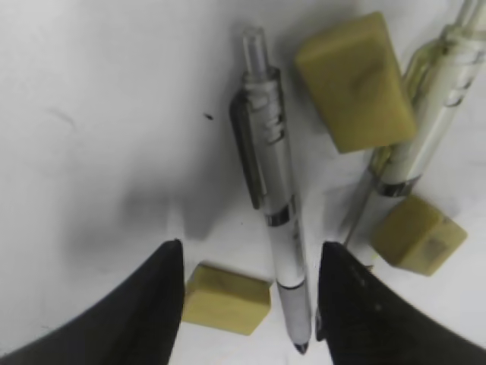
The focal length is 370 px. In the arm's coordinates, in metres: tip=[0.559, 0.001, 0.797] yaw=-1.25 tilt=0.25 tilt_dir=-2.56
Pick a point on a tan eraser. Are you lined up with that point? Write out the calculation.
Tan eraser: at (225, 298)
Where the gripper would land: (246, 225)
Offset right in the image ≈ -0.009 m
Offset up in the image ≈ -0.029 m
Image right, in the arm's axes = (cos(yaw), sin(yaw)) = (cos(-1.25), sin(-1.25)) = (0.315, -0.949)
Image up, in the arm's axes = (-sin(yaw), cos(yaw)) = (0.949, 0.315)
Move = offset right × image right + offset up × image up = -0.009 × (0.315, -0.949) + (-0.029) × (0.949, 0.315) = (-0.030, -0.001) m
Target = tip + move = (0.559, 0.001) + (-0.030, -0.001) = (0.529, 0.000) m
Length of the move = √((-0.030)² + (-0.001)²) = 0.030 m
Lined up (within 0.02 m)? 0.030 ≥ 0.02, so no
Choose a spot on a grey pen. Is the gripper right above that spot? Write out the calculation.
Grey pen: at (278, 205)
Where the gripper would land: (246, 225)
Offset right in the image ≈ 0.010 m
Offset up in the image ≈ 0.016 m
Image right, in the arm's axes = (cos(yaw), sin(yaw)) = (cos(-1.25), sin(-1.25)) = (0.315, -0.949)
Image up, in the arm's axes = (-sin(yaw), cos(yaw)) = (0.949, 0.315)
Move = offset right × image right + offset up × image up = 0.010 × (0.315, -0.949) + 0.016 × (0.949, 0.315) = (0.018, -0.004) m
Target = tip + move = (0.559, 0.001) + (0.018, -0.004) = (0.577, -0.003) m
Length of the move = √(0.018² + (-0.004)²) = 0.018 m
Lined up (within 0.02 m)? 0.018 < 0.02, so yes
